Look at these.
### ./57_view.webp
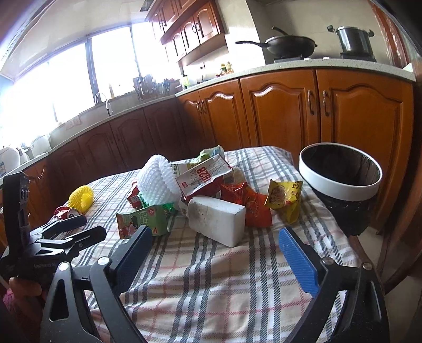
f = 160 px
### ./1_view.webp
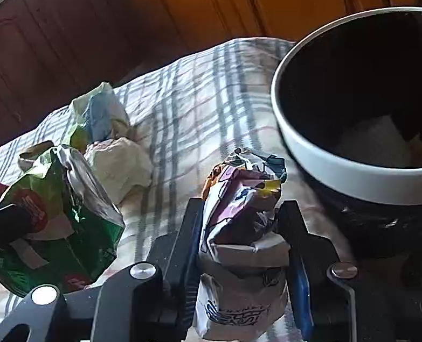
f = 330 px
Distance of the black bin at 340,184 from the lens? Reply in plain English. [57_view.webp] It's about 8.1 in away.
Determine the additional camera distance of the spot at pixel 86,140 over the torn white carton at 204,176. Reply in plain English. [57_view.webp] It's 33.4 in deeper.
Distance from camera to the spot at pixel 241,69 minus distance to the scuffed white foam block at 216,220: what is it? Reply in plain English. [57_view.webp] 33.7 in behind.
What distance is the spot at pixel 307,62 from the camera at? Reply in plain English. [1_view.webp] Depth: 10.8 in.
